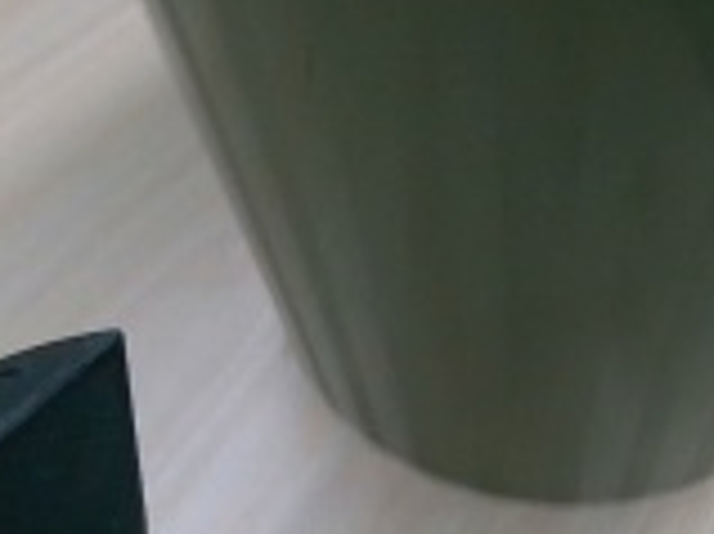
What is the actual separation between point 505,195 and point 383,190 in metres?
0.021

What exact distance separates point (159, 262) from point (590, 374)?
16.0 cm

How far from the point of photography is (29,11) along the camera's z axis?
39.7 cm

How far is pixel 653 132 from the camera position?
0.130 metres

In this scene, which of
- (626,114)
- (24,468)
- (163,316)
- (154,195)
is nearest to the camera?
(24,468)

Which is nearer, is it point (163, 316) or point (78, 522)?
point (78, 522)

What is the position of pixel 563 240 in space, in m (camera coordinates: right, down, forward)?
(0.033, -0.004, 0.151)

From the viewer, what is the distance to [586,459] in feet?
0.697

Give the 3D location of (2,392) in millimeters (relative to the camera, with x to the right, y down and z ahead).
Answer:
(-26, 9, 77)

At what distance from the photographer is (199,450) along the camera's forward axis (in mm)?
259

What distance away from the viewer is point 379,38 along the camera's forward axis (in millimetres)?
130

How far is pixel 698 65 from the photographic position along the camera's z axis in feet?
0.392

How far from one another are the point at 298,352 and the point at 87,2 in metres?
0.203

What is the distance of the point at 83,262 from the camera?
307 mm

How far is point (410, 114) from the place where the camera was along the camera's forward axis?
140 mm

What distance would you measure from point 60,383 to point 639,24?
0.078 m

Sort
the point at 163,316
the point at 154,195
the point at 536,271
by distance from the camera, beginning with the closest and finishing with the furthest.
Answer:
the point at 536,271
the point at 163,316
the point at 154,195

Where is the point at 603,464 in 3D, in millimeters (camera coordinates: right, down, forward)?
(56, 45, 214)

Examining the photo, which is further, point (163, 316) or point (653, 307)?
point (163, 316)

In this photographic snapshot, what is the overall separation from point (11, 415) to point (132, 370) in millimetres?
209

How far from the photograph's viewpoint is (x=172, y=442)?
261 millimetres

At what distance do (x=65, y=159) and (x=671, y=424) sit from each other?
0.222 m
